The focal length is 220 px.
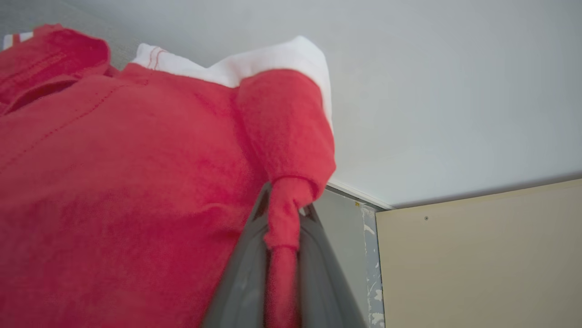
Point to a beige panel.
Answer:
[482, 254]

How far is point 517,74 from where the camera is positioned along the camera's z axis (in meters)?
0.30

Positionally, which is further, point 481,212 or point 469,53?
point 481,212

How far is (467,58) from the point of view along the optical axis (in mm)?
298

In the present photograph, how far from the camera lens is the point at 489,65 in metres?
0.30

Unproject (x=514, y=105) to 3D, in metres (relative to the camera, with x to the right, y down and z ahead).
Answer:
(0.364, -0.123, 0.347)

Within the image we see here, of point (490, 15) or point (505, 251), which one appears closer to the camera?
point (490, 15)

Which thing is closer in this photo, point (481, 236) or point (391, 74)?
point (391, 74)

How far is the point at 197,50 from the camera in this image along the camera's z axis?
33.4cm

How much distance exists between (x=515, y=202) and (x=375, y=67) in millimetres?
610

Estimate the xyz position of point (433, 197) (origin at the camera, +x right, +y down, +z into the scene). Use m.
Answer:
(0.455, 0.053, 0.710)

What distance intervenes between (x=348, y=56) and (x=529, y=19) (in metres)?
0.21

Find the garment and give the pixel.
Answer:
(136,172)

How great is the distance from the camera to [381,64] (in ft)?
1.07

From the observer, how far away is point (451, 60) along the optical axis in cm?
30.4

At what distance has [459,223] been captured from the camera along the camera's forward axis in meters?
0.70

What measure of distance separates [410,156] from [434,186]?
0.646ft

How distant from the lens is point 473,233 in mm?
667

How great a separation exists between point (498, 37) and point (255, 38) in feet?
1.04
